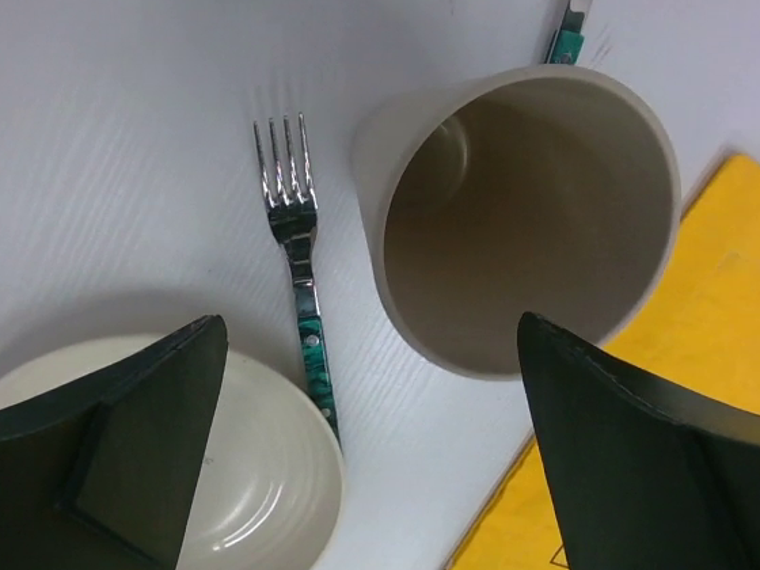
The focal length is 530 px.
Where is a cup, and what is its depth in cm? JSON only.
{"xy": [523, 219], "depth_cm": 20.8}
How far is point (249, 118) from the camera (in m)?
0.237
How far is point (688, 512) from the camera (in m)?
0.069
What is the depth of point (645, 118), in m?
0.132
